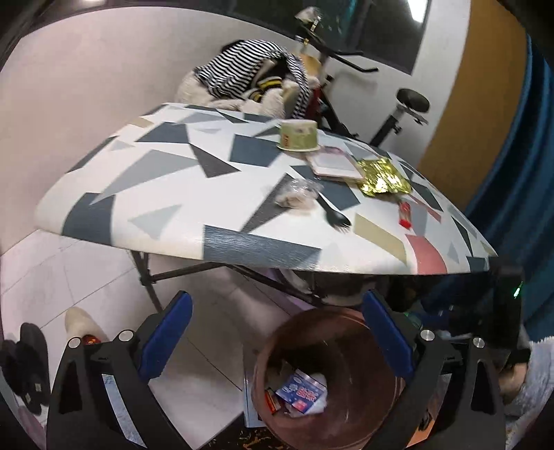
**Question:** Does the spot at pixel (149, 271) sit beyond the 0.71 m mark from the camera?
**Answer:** no

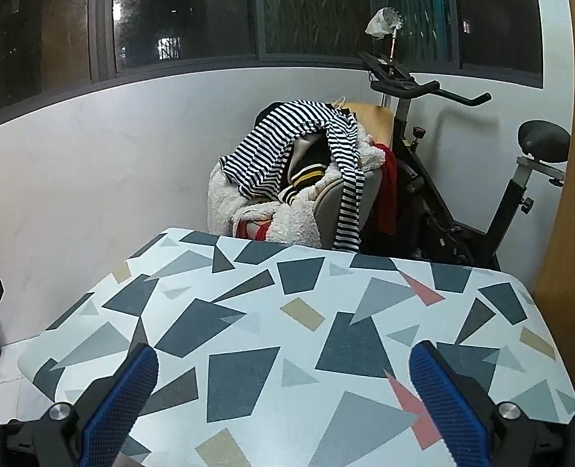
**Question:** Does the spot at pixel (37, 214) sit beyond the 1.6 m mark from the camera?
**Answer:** no

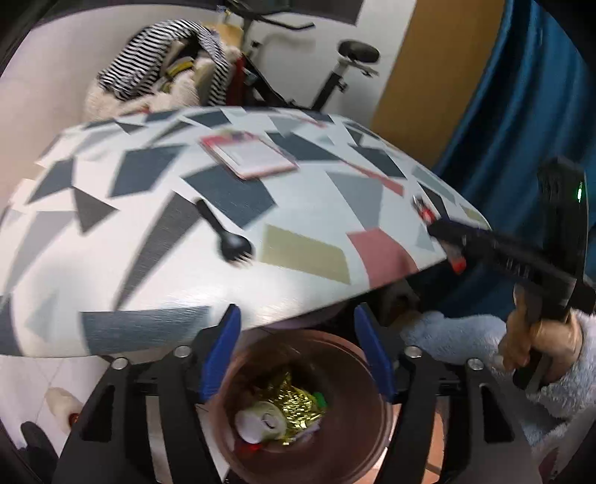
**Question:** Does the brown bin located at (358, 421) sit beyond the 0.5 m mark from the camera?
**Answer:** no

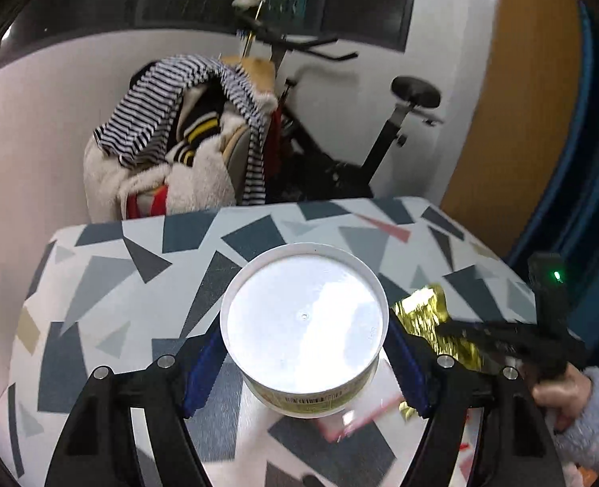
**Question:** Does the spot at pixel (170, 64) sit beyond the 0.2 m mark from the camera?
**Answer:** yes

